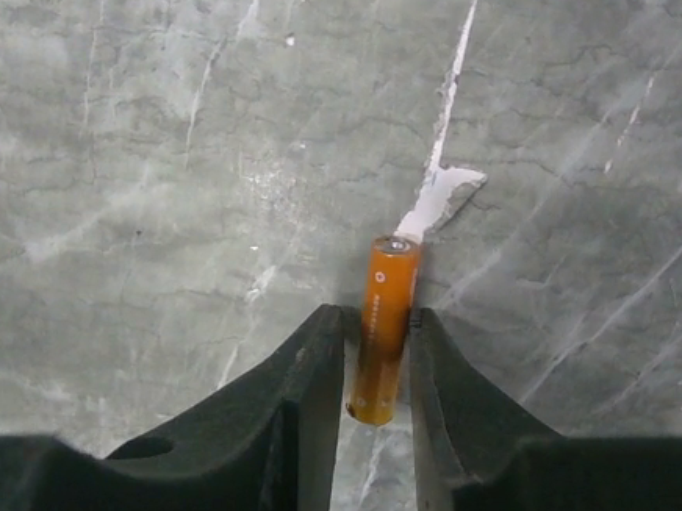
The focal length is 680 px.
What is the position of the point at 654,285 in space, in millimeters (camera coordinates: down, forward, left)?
(6, 139, -67)

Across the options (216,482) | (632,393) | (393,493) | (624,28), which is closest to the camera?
(216,482)

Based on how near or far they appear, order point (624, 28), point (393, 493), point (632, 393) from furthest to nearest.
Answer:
point (393, 493)
point (632, 393)
point (624, 28)

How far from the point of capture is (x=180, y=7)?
13.6cm

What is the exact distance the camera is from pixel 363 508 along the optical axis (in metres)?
0.176

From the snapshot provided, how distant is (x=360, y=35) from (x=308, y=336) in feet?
0.193

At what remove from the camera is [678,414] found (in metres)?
0.150

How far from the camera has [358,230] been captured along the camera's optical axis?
0.482 feet

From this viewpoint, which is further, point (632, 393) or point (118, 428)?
point (118, 428)

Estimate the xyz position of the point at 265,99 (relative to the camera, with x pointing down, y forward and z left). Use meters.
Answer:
(-0.032, 0.140, 0.015)

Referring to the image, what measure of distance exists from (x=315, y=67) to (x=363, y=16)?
0.014 meters

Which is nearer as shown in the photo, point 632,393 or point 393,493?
point 632,393

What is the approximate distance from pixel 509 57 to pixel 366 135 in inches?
1.27

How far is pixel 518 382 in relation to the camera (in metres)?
0.154

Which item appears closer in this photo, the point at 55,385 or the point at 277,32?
the point at 277,32

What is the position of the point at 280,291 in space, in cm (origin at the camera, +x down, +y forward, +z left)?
(0.8, 15.6, 1.3)

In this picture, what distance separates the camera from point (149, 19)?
0.453 feet

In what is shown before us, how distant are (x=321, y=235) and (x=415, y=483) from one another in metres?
0.069

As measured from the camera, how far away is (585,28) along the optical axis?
123 millimetres

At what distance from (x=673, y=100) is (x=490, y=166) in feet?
0.122

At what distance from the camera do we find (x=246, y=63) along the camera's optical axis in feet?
0.452

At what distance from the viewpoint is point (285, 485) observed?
0.083 m

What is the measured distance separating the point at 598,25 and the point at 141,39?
9.0 centimetres
